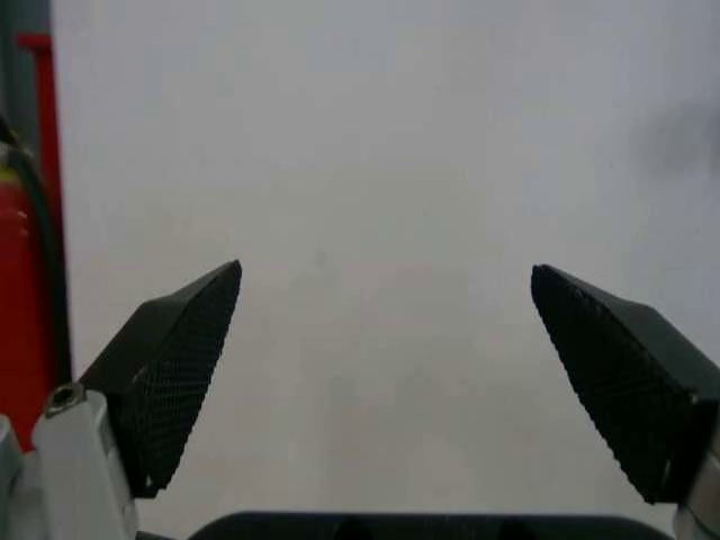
quick q: the wall at pixel [394, 169] farther from cam than the spot at pixel [576, 495]?
A: No
B: Yes

A

Where along the depth axis is the spot at pixel [354, 125], counting from the camera?
A: 246 mm
B: 423 mm

B

How far does the spot at pixel [507, 69] lie from the point of view of this shot?
A: 405 mm
B: 88 mm
C: 146 mm
D: 243 mm

A

need distance the spot at pixel [510, 296] to the wall at pixel [394, 169]
A: 354 mm
B: 673 mm
C: 187 mm

C

Could you estimate how far the spot at pixel [510, 296] is from the camera?
A: 3625 mm
B: 1812 mm
C: 453 mm
D: 906 mm

C

From this vantage point, how far off is the spot at pixel [385, 128]?
A: 422 mm
B: 629 mm

A

Check whether the distance from the camera to the spot at pixel [118, 60] exceeds 200 mm.
A: Yes
B: No

A

What's the distance from my viewpoint to the spot at pixel [270, 309]?
A: 1384 mm
B: 807 mm
C: 470 mm

C

